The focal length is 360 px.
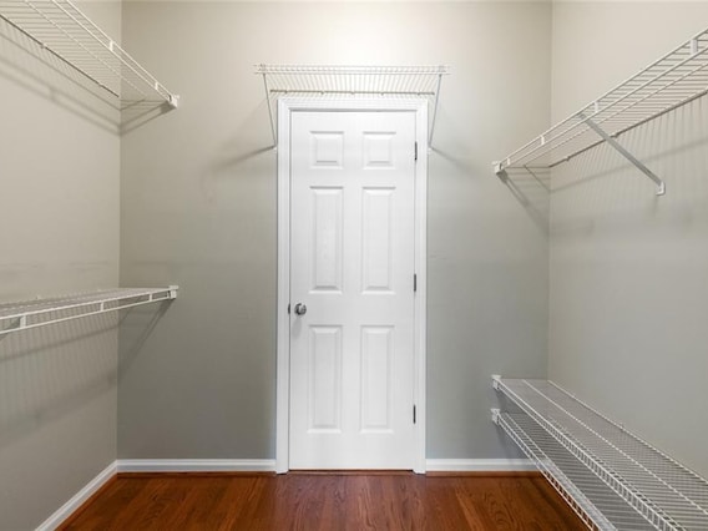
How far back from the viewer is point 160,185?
6.46 feet

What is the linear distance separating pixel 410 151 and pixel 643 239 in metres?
1.14

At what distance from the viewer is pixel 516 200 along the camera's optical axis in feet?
6.50

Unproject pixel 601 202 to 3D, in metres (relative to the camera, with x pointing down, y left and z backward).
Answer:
(-0.27, -1.07, -1.54)

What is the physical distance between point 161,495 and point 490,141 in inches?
99.5

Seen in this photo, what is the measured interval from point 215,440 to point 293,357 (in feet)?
2.07

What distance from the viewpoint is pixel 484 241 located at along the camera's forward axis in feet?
6.52

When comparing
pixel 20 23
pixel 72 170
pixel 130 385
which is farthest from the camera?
pixel 130 385

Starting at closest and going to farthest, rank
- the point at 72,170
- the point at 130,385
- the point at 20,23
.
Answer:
1. the point at 20,23
2. the point at 72,170
3. the point at 130,385

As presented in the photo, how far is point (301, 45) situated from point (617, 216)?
1755 millimetres

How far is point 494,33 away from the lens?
1968 mm

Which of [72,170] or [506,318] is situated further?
[506,318]

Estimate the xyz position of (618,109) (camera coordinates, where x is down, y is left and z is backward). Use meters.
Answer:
(-0.59, -0.99, -1.34)

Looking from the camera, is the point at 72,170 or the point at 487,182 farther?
the point at 487,182

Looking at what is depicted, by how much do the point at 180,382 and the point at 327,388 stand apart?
0.81 m

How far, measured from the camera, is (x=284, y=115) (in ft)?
6.44

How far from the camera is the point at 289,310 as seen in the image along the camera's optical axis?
1973mm

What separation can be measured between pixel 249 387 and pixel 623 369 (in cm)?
176

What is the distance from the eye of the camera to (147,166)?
6.46 ft

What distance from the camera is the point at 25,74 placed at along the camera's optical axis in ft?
4.55

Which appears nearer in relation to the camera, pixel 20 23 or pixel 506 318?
pixel 20 23

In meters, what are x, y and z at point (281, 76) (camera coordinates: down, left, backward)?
(-1.03, 0.40, -1.95)

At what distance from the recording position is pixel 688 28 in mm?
1130
